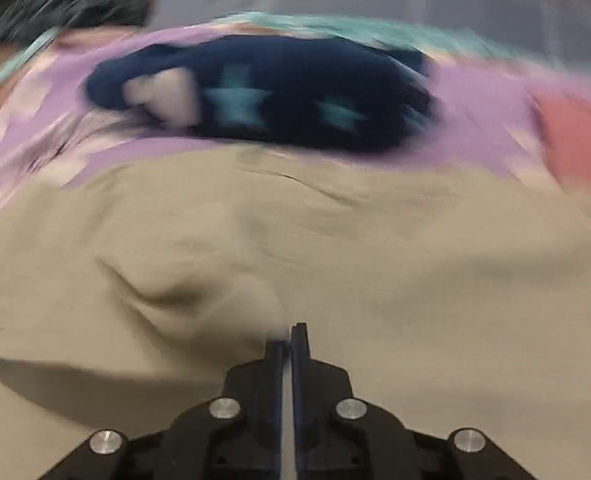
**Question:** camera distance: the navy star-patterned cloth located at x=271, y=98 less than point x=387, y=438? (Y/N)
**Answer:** N

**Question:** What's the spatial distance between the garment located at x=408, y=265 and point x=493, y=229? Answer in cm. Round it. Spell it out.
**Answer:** Six centimetres

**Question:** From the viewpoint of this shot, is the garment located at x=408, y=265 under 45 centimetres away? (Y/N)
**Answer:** Y

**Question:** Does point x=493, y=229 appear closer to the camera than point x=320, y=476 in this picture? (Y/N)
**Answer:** N

